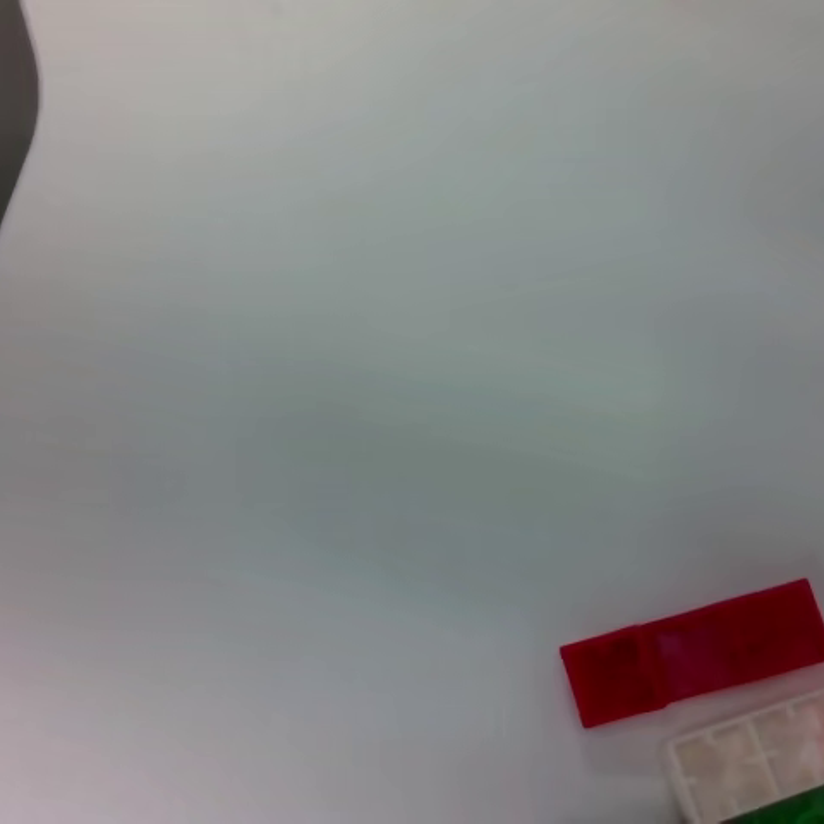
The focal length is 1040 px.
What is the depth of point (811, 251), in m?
0.227
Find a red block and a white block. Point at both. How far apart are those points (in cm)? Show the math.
Red block: at (699, 648), depth ≈ 19.9 cm
White block: at (763, 763), depth ≈ 19.2 cm
Gap in the image plane ≈ 2.2 cm
Depth gap = 19.9 - 19.2 = 0.7 cm
Straight-line distance = sqrt(gap in the image plane^2 + depth gap^2) = sqrt(2.2^2 + 0.7^2) = 2.3 cm
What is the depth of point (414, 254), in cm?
22.8
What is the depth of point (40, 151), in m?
0.237
